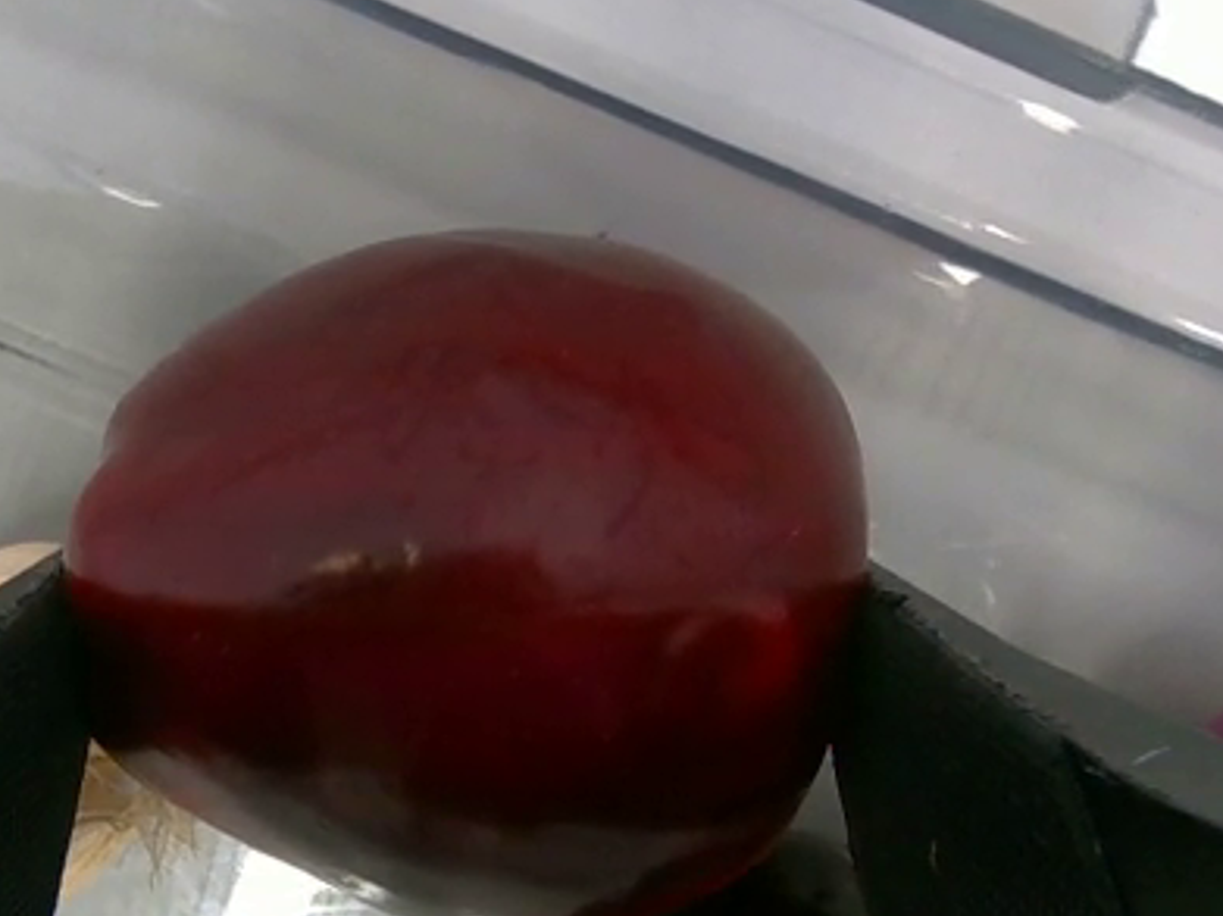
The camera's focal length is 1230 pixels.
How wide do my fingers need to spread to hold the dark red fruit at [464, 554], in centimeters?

7.7 cm

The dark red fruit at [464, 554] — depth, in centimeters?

11.1 cm, roughly.

